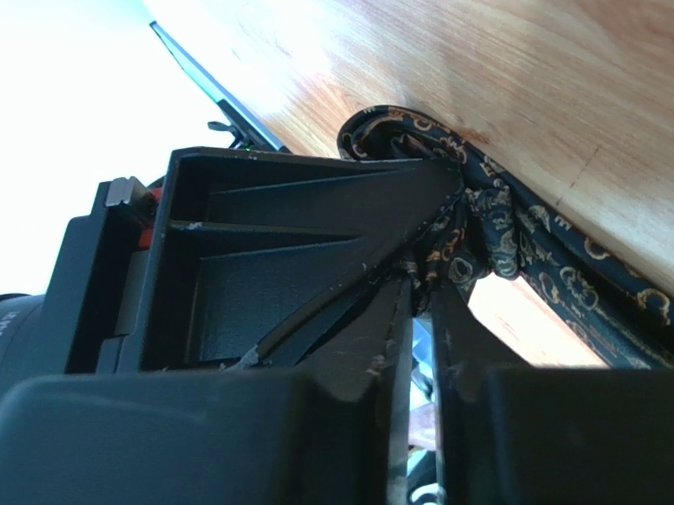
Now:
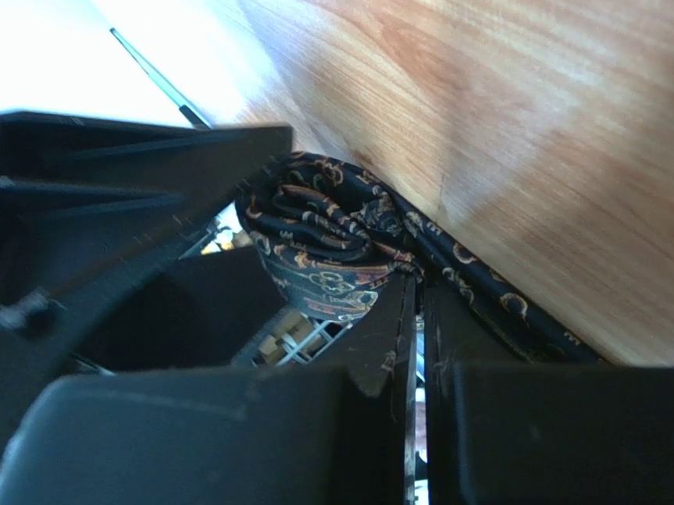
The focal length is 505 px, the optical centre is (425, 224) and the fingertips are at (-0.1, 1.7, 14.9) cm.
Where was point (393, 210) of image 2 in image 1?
[509, 204]
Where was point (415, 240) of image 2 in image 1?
[530, 236]
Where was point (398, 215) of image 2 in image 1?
[513, 209]
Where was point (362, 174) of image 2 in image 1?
[484, 161]
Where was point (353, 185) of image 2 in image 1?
[472, 173]
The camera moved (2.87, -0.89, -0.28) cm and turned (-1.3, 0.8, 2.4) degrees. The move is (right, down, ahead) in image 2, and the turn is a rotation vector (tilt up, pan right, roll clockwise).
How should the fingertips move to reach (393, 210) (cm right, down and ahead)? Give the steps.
Same point in image 1: (509, 204)
Lens distortion: small
Corrected for the turn = (509, 204) rotated by (1.3, -0.8, -2.4) degrees = (501, 189)
Disparity in x = 501 - 393 = 108 px
Pixels from centre = 501 - 425 = 76 px
Depth = (focal length × move right - pixels from centre × move ahead) / disparity = (505 × 2.87 - 76 × (-0.28)) / 108 = (1449.35 - (-21.28)) / 108 = 1470.63 / 108 = 13.6 cm
Right of the camera = (x - centre x) × depth / focal length = (393 - 425) × 13.6 / 505 = -0.9 cm
Down from the camera = (y - centre y) × depth / focal length = (210 - 224) × 13.6 / 505 = -0.4 cm
From the fingertips = (right, down, depth) - fingertips = (-0.9, -0.4, 13.6) - (-0.1, 1.7, 14.9) = (-0.8, -2.1, -1.3) cm
If I closed now, would that point be between the fingertips? no
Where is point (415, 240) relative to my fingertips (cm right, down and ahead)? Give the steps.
Same point in image 1: (530, 236)
Lens distortion: small
Corrected for the turn = (530, 236) rotated by (1.3, -0.8, -2.4) degrees = (523, 220)
Disparity in x = 523 - 415 = 108 px
Pixels from centre = 523 - 425 = 98 px
Depth = (focal length × move right - pixels from centre × move ahead) / disparity = (505 × 2.87 - 98 × (-0.28)) / 108 = (1449.35 - (-27.44)) / 108 = 1476.79 / 108 = 13.7 cm
Right of the camera = (x - centre x) × depth / focal length = (415 - 425) × 13.7 / 505 = -0.3 cm
Down from the camera = (y - centre y) × depth / focal length = (240 - 224) × 13.7 / 505 = 0.4 cm
From the fingertips = (right, down, depth) - fingertips = (-0.3, 0.4, 13.7) - (-0.1, 1.7, 14.9) = (-0.2, -1.3, -1.2) cm
If I closed now, would that point be between the fingertips? maybe
